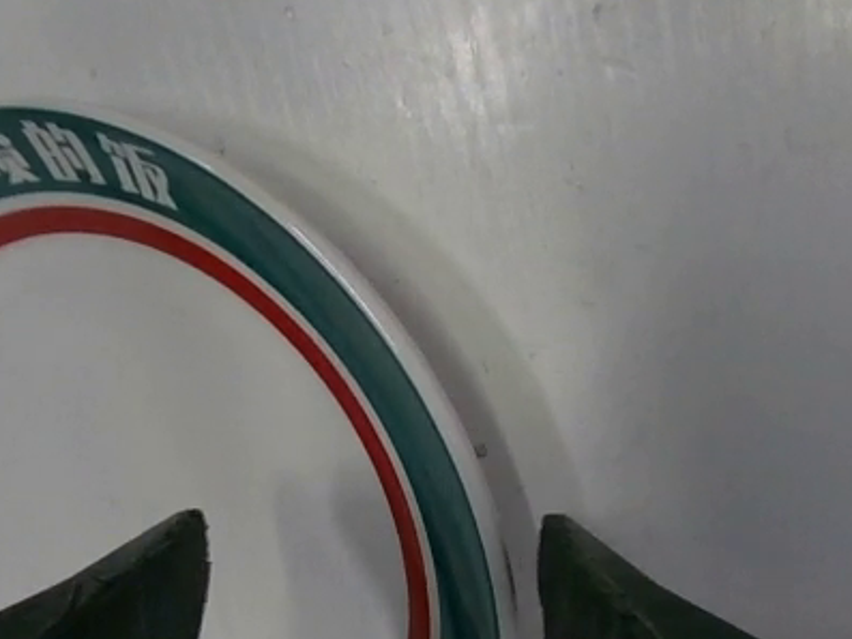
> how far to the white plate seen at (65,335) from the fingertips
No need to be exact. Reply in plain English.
From the end effector fingertips to the white plate seen at (65,335) it is 0.10m.
